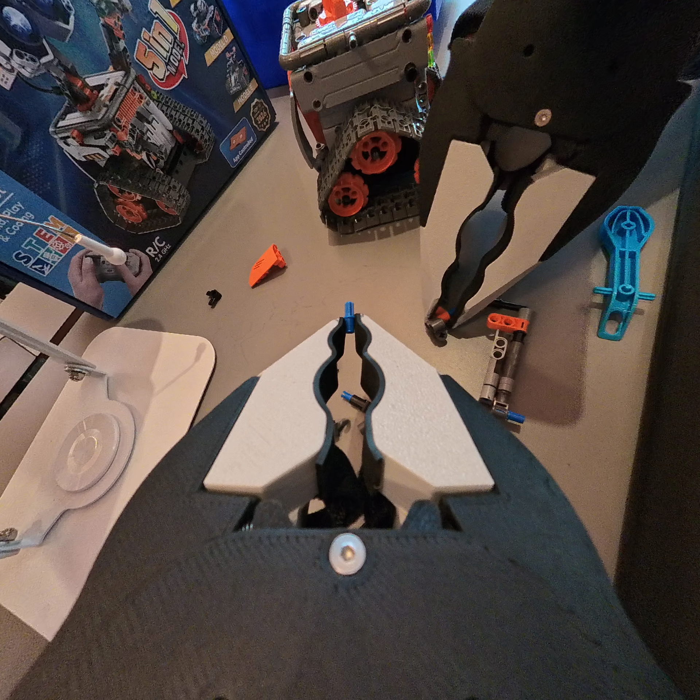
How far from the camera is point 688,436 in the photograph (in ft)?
0.446

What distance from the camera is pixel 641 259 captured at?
19.0cm

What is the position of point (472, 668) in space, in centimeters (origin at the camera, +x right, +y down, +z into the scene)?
(1.6, 4.1, 3.8)

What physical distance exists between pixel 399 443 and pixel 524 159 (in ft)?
0.517

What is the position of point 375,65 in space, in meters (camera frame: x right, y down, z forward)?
(0.017, -0.183, 0.189)

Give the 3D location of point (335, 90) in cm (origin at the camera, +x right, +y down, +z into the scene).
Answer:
(-1.0, -17.6, 19.9)

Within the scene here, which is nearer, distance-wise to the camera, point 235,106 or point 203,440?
point 203,440

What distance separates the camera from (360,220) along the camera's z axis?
269 mm

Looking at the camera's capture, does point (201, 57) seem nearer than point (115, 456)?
No

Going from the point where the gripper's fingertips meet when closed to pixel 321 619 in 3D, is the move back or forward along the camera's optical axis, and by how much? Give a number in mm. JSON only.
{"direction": "back", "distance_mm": 109}

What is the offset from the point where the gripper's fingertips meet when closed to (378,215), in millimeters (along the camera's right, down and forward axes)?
(26, -105, 112)

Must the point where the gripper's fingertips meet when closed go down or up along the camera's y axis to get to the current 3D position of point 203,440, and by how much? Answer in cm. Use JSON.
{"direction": "down", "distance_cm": 3.8}

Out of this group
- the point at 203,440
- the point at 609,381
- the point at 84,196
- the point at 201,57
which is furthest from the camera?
the point at 201,57

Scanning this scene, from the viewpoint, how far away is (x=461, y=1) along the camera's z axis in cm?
37.1

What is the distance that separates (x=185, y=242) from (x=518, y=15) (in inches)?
13.37

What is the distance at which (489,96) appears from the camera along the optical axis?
4.78 inches

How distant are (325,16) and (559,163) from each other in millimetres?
184

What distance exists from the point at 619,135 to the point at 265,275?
0.244m

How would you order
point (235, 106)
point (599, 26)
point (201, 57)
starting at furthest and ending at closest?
point (235, 106) → point (201, 57) → point (599, 26)

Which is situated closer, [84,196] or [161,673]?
[161,673]

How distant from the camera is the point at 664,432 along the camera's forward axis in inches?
5.60

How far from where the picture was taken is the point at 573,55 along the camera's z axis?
0.108m

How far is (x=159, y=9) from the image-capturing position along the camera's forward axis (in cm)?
25.4

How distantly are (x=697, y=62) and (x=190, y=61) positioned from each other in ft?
1.260

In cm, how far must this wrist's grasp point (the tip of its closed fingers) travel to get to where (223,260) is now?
21.8

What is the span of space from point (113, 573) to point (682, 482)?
20.6cm

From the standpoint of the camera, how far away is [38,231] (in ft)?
0.798
